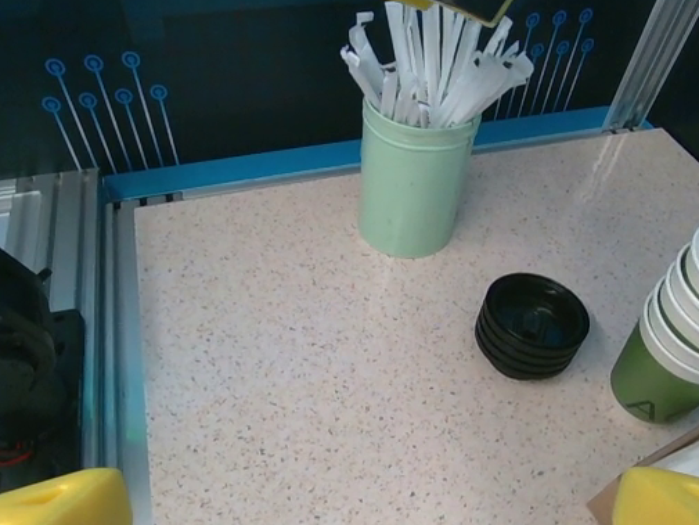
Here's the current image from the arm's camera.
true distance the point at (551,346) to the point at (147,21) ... 49.3 centimeters
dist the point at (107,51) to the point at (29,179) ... 18.3 centimeters
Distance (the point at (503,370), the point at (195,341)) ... 27.7 centimeters
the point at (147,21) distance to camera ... 55.6 centimeters
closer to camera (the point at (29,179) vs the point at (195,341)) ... The point at (195,341)
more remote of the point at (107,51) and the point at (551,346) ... The point at (107,51)
